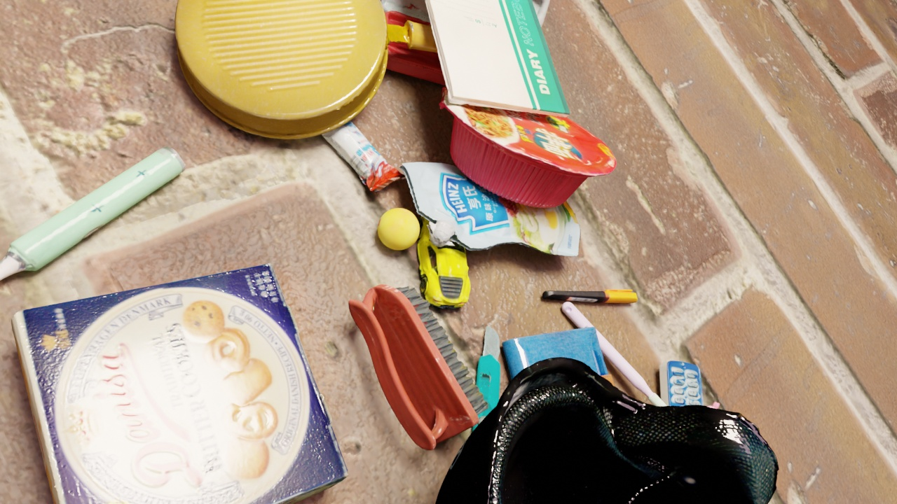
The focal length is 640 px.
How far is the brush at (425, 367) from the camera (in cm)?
55.2
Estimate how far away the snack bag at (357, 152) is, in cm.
63.7
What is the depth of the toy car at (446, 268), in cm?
62.9
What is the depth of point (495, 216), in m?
0.639
